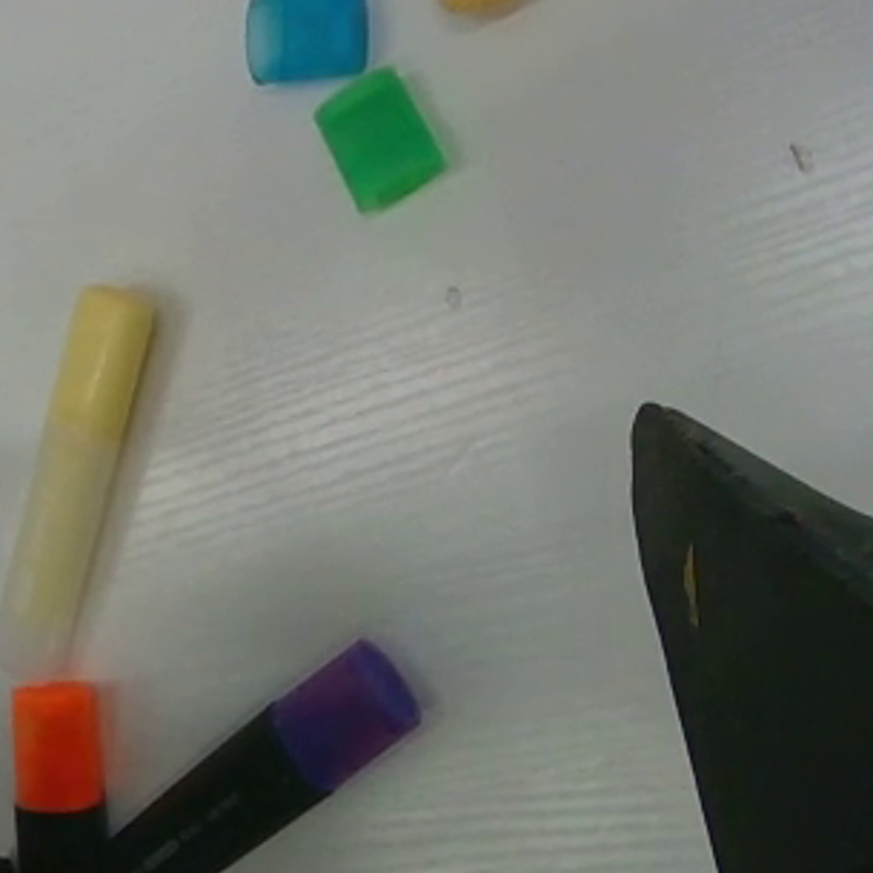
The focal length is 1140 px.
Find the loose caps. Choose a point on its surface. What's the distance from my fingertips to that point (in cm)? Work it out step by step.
Where the fingertips would meet: at (300, 441), depth ≈ 14.9 cm
Loose caps: at (376, 138), depth ≈ 30.0 cm
Ahead = object depth − fingertip depth = 30.0 − 14.9 = 15.1 cm
Right of the fingertips ≈ 1.5 cm
Down from the fingertips ≈ -6.0 cm
Distance = √(ahead² + right² + down²) = √(15.1² + 1.5² + (-6.0)²) = 16.3 cm
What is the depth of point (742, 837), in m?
0.109
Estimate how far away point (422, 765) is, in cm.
29.3
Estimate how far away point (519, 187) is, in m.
0.296
